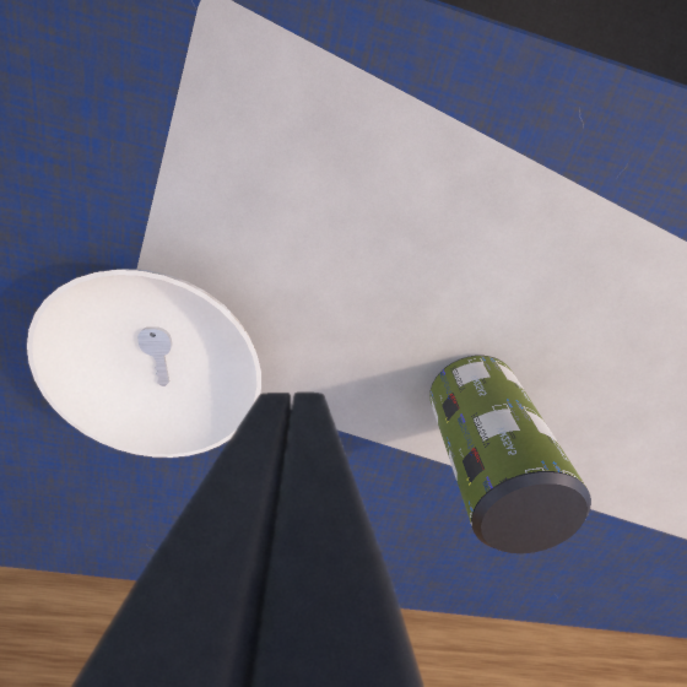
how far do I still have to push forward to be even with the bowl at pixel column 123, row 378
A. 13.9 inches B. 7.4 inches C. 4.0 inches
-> B
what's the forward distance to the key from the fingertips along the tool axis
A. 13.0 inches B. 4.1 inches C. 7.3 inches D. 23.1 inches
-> C
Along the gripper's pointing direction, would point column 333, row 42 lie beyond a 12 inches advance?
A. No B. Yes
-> A
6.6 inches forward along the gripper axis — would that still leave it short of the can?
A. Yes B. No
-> B
